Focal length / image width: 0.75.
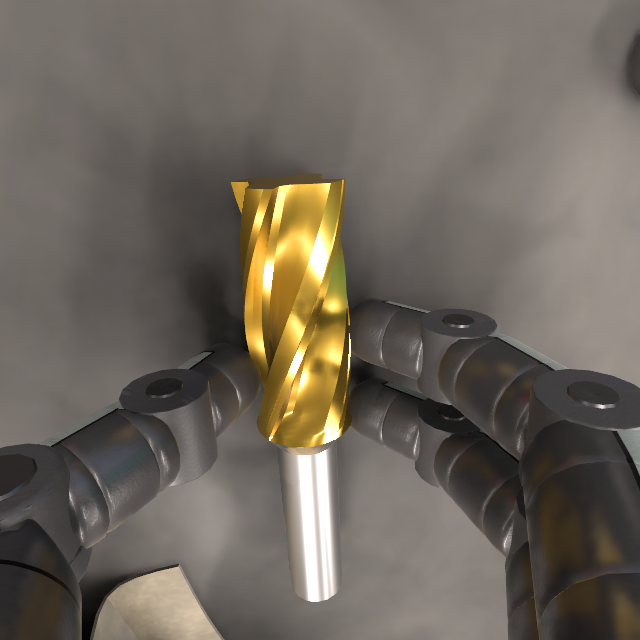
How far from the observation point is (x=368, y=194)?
118 millimetres

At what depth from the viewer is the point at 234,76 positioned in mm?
106

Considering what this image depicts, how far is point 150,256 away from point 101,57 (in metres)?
0.044

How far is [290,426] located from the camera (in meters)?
0.117

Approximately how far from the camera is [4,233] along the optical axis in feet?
0.385

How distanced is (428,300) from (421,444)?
38 millimetres

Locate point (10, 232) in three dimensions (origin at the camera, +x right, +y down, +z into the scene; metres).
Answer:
(-0.075, -0.021, 0.117)

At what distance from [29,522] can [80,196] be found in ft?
0.246

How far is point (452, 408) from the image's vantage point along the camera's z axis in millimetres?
114

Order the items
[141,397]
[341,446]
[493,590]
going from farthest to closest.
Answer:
[493,590] > [341,446] > [141,397]

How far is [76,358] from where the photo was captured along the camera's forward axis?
0.430 feet

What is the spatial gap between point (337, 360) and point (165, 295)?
0.048 metres

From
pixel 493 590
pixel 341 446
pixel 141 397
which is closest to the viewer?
pixel 141 397

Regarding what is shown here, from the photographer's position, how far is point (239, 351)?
12.1 centimetres

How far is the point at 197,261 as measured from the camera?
122 millimetres

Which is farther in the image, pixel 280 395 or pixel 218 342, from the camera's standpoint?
pixel 218 342

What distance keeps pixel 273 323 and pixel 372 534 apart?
0.296ft

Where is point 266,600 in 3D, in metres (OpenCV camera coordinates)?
(-0.019, 0.098, 0.170)

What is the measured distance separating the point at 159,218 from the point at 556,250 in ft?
0.328

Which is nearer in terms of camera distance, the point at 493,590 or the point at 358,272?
the point at 358,272

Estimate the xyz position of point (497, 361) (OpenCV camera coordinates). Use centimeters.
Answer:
(3.2, 0.8, 8.8)

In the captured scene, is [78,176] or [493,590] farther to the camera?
[493,590]

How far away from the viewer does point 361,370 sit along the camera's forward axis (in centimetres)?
13.6
